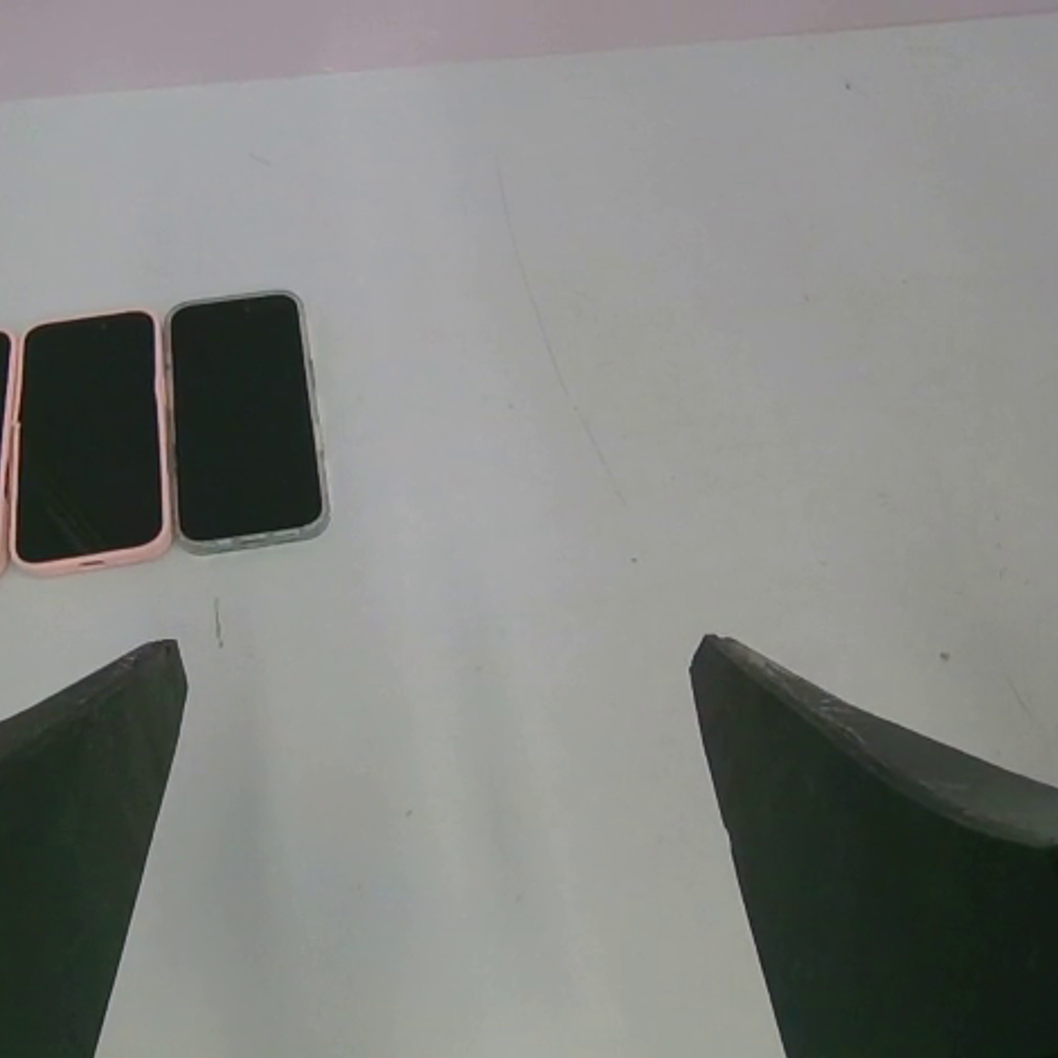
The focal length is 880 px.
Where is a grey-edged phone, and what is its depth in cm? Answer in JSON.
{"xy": [246, 417], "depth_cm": 45.2}
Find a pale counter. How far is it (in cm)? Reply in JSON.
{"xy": [734, 341], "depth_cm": 49.0}
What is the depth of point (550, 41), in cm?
58.7
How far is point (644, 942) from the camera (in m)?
0.35
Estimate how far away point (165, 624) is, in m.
0.41
